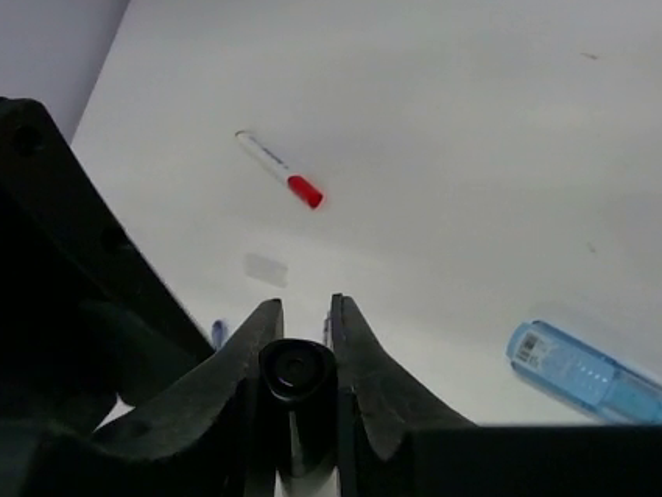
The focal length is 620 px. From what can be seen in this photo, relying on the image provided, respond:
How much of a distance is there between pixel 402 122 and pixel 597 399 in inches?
8.24

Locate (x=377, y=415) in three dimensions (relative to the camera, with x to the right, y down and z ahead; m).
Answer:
(0.006, 0.021, 0.079)

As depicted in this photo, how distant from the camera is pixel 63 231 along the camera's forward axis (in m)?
0.152

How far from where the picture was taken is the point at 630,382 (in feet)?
0.810

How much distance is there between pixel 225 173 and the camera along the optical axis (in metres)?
0.510

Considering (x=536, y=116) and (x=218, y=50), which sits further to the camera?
(x=218, y=50)

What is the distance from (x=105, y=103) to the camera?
2.408 ft

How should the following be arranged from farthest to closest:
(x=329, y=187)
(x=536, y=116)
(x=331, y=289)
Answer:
(x=329, y=187) → (x=331, y=289) → (x=536, y=116)

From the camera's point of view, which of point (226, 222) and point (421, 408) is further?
point (226, 222)

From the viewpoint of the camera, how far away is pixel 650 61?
294mm

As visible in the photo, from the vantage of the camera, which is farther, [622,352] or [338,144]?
[338,144]

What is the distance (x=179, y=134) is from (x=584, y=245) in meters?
0.409

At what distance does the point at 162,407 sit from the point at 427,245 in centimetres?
27.7

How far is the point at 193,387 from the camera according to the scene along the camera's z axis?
0.092 meters

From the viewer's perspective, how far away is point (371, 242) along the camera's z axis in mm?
379

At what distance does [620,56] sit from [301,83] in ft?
0.802

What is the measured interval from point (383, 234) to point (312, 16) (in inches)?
8.86

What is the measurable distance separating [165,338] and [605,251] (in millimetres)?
209

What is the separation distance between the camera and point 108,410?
19.3 cm

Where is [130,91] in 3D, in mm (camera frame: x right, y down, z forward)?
(-230, -180, 696)

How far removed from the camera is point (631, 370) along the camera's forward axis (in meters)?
0.256

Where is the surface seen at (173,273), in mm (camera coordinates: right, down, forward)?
(-132, 21, 516)

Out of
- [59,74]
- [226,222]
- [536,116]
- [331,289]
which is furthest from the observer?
[59,74]
